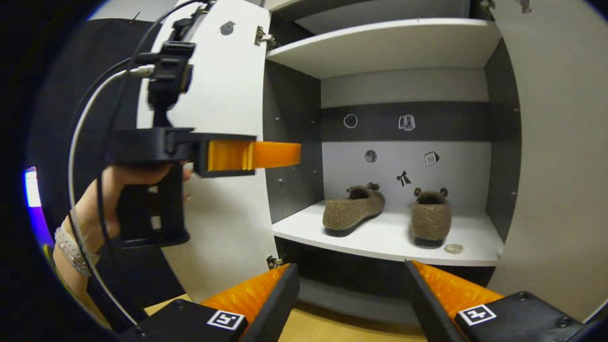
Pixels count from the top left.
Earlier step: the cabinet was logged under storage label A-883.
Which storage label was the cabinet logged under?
The cabinet was logged under storage label A-883.
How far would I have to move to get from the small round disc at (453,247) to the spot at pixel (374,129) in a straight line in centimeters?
41.1 centimetres
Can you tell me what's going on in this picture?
A gripper with orange fingers faces an open cabinet holding a pair of fuzzy brown slippers, while a hand on the left holds another gripper with orange fingers.
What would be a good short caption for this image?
Grippers facing brown slippers in a cabinet
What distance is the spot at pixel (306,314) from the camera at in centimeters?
49.5 centimetres
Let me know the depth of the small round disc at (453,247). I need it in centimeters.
28.2 centimetres
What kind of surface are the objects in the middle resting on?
They are resting on a white shelf inside an open cabinet.
